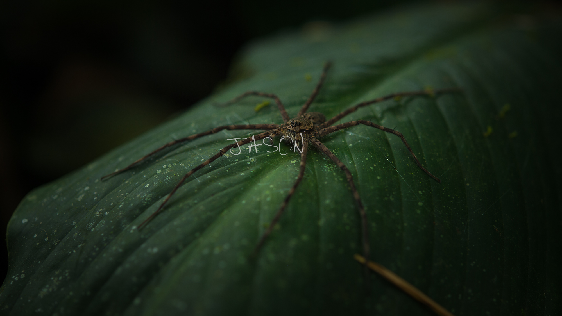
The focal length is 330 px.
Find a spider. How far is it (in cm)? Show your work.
Location: (303, 135)
Edge pixels: (104, 177), (455, 90)
Size in the image = sqrt((455 - 104)^2 + (177 - 90)^2) = 362 px
Physical size: about 9.5 cm
Distance from the camera = focal length * physical size / size in the image = 330 * 9.5 / 362 = 8.7 cm
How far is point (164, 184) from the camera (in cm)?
7.2
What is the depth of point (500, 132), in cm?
9.0
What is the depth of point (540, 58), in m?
0.110
